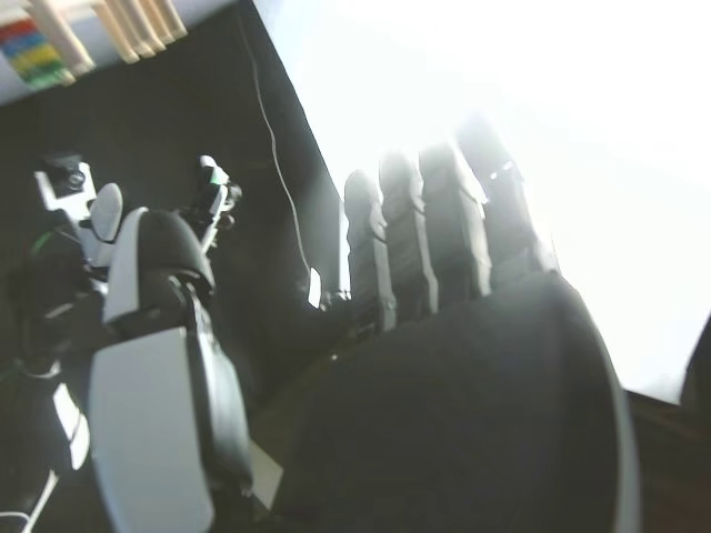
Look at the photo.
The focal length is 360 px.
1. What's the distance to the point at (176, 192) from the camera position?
832 millimetres
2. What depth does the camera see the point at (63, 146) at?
706 millimetres
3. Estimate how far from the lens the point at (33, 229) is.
676 millimetres
